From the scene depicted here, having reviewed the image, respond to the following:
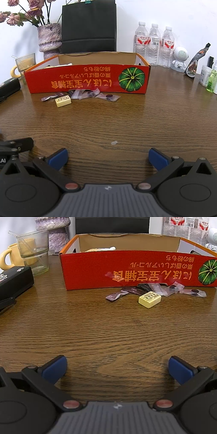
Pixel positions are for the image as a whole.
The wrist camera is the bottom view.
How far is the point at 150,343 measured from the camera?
17.8 cm

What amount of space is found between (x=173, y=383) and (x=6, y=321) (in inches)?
9.68

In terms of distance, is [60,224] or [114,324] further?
[60,224]

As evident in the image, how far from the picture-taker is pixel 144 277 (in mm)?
271

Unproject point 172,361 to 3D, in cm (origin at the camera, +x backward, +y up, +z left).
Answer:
(-12.9, -3.2, -5.6)

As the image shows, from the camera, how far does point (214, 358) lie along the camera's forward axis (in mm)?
153

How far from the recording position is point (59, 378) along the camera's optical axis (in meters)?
0.126

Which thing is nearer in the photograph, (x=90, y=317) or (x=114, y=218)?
(x=90, y=317)

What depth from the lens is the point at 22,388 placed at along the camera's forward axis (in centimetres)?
8.6

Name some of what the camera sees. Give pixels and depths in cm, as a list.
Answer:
- box (141, 271): 26.2 cm
- tile (150, 299): 22.9 cm

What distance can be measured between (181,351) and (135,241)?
0.382 metres

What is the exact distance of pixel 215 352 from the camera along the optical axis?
0.159 meters

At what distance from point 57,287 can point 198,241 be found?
0.627m

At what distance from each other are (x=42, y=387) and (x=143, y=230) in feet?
1.813

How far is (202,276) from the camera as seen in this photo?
0.885 ft

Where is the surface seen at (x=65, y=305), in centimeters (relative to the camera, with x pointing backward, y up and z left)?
(-24.2, 3.0, 6.7)

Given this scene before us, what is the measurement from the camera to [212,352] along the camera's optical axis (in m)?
0.160

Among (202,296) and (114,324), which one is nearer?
(114,324)
